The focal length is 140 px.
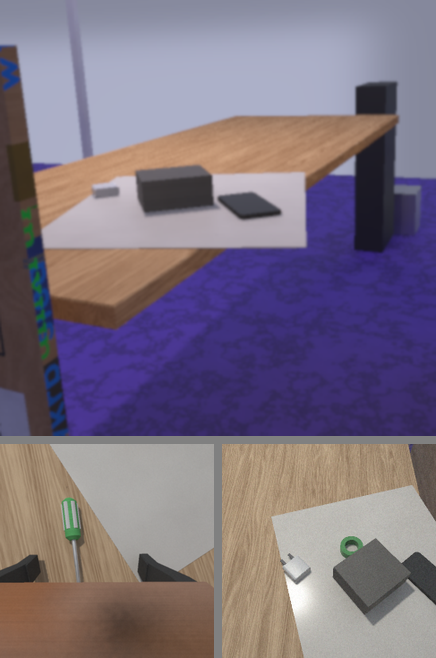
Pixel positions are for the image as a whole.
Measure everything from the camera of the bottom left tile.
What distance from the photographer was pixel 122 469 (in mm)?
152

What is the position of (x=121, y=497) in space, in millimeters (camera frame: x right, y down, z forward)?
(15, -56, 149)

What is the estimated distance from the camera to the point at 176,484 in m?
0.154

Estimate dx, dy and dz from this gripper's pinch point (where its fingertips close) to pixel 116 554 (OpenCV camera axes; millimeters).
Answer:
(27, -8, 10)

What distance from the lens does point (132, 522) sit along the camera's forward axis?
147 mm

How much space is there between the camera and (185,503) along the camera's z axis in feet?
0.503

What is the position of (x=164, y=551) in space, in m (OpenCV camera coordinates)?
(0.058, 0.000, 0.147)

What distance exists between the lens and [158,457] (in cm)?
15.6

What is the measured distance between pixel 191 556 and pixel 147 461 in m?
0.111

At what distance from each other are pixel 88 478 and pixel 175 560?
0.408 feet

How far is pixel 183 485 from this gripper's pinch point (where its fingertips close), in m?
0.129

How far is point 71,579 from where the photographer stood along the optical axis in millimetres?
138

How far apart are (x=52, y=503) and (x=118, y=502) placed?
0.228ft

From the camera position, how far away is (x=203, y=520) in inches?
6.02

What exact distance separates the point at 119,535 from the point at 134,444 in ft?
0.337

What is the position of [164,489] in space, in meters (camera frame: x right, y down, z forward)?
(0.060, -0.065, 0.153)

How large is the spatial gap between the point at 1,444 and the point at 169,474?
0.186 m

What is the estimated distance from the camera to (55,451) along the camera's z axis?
0.148 meters

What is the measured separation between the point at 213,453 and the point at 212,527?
0.268 feet

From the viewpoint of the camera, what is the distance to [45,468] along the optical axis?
14.7 cm
